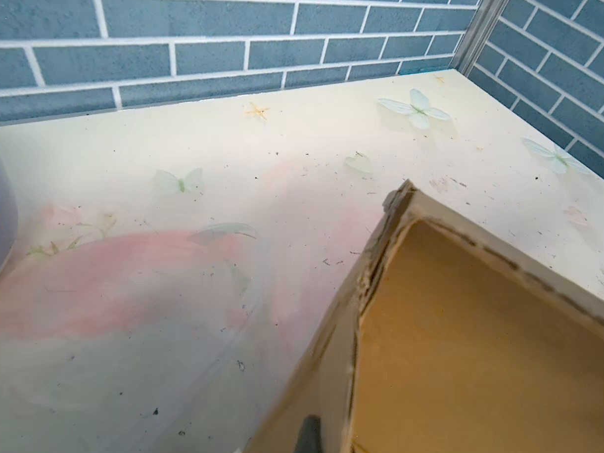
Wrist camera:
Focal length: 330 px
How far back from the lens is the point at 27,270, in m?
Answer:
Maybe 0.238 m.
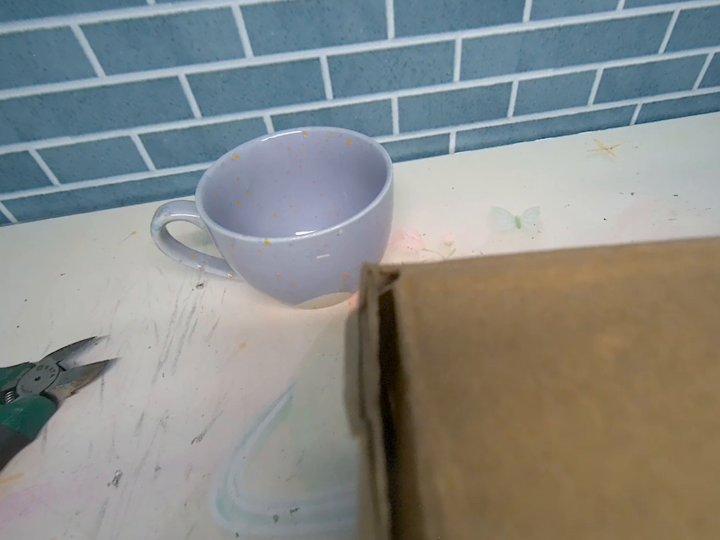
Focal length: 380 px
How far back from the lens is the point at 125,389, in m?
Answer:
Maybe 0.250 m.
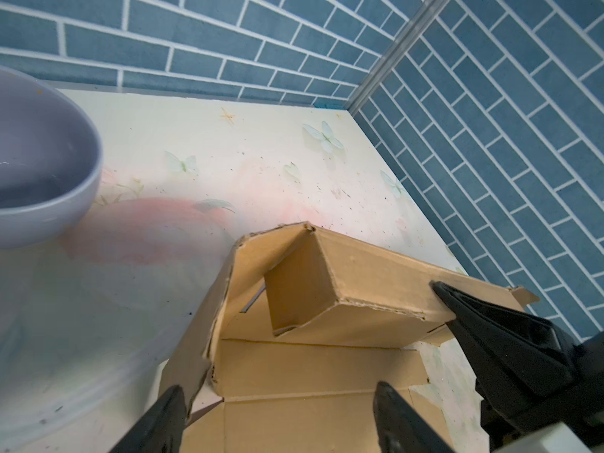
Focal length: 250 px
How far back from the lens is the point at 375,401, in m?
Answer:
Maybe 0.087 m.
